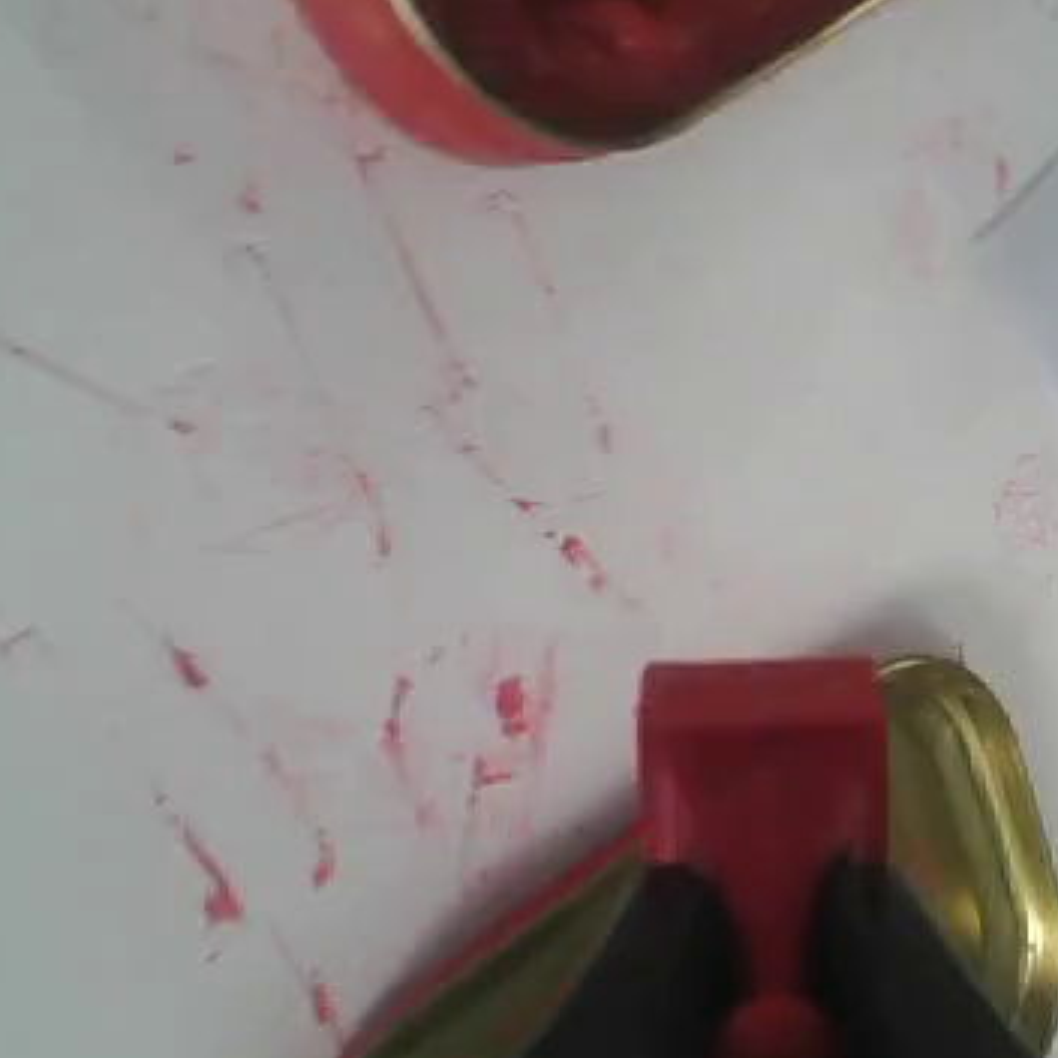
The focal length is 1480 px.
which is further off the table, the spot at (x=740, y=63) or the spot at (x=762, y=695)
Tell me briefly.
Of the spot at (x=740, y=63) and the spot at (x=762, y=695), the spot at (x=762, y=695) is higher.
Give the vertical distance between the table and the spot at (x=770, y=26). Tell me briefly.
The spot at (x=770, y=26) is 17mm above the table.
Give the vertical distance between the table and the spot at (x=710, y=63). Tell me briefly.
Measured up from the table, the spot at (x=710, y=63) is at 18mm.
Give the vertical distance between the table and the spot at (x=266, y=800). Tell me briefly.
Relative to the table, the height of the spot at (x=266, y=800) is 0mm.
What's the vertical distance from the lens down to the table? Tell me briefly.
The lens's height over the table is 164mm.
